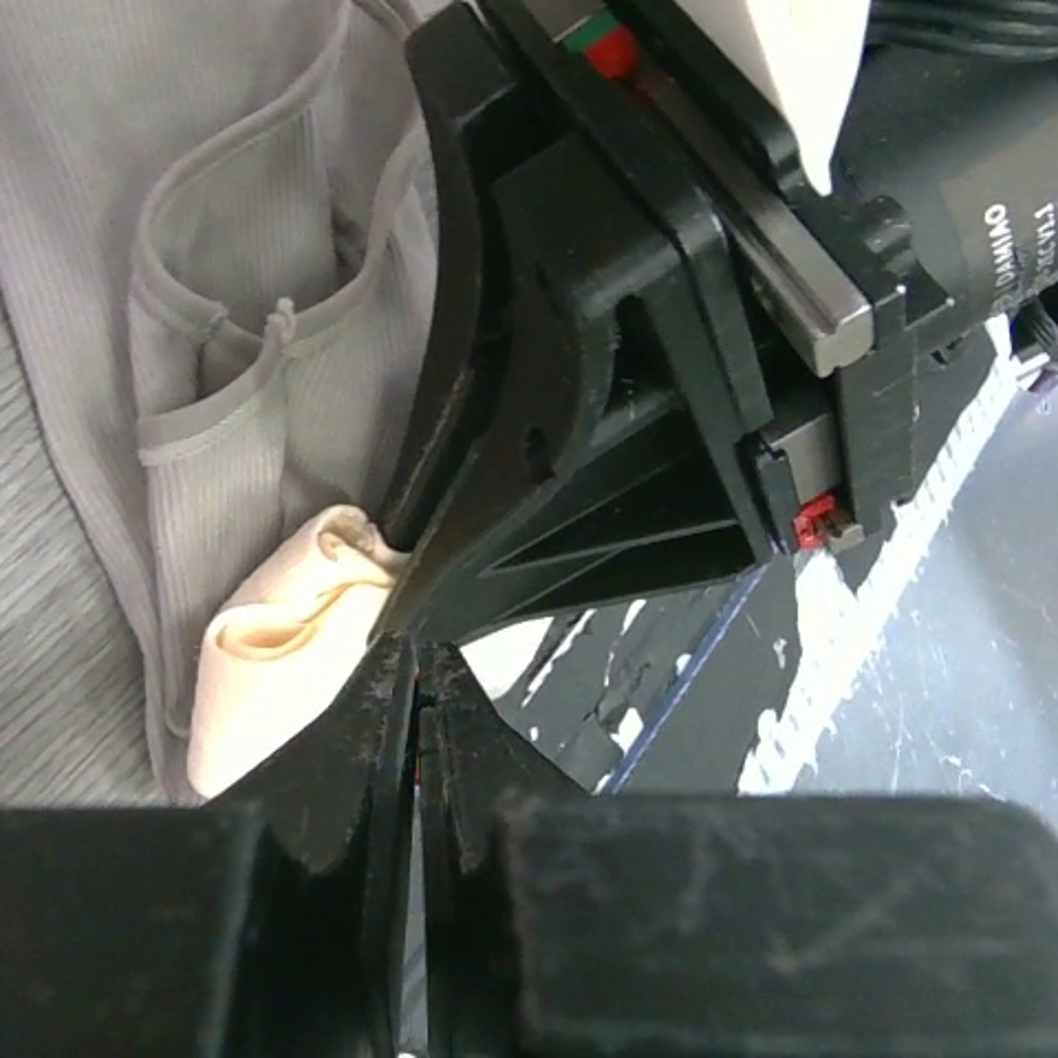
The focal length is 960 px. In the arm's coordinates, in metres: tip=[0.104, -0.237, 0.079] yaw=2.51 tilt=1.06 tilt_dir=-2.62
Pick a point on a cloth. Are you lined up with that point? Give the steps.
Cloth: at (287, 633)
Spot straight below the gripper: (306, 638)
Gap right in the image: about -0.003 m
Gap up in the image: about 0.000 m
Image right, in the arm's axes = (cos(yaw), sin(yaw)) = (cos(2.51), sin(2.51)) = (-0.807, 0.590)
Image up, in the arm's axes = (-sin(yaw), cos(yaw)) = (-0.590, -0.807)
Move = gap right * image right + gap up * image up = -0.003 * (-0.807, 0.590) + 0.000 * (-0.590, -0.807) = (0.002, -0.002) m
Goal = tip + move = (0.104, -0.237) + (0.002, -0.002) = (0.106, -0.239) m
Length of the move = sqrt(0.002^2 + (-0.002)^2) = 0.003 m
Lined up (within 0.02 m)? 0.003 < 0.02, so yes
